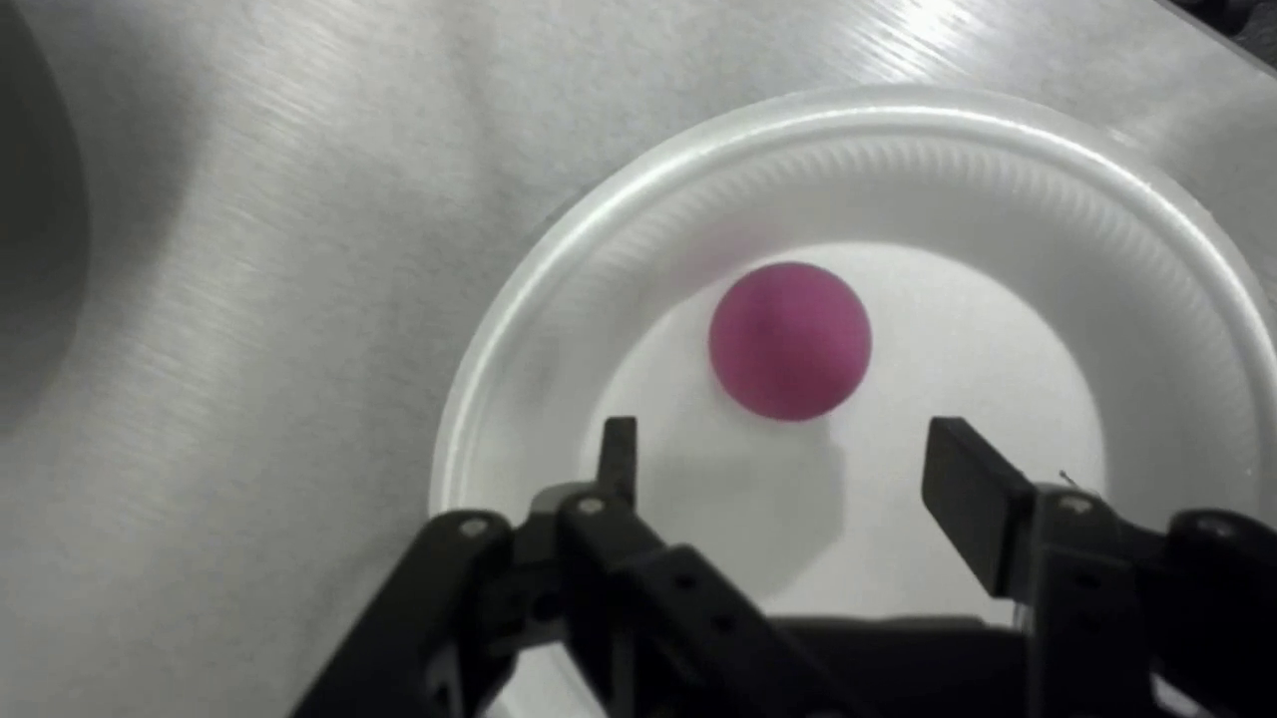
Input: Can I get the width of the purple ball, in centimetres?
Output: 4.4 cm
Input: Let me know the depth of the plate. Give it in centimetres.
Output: 16.9 cm
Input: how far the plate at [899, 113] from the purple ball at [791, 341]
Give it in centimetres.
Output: 6.0 cm
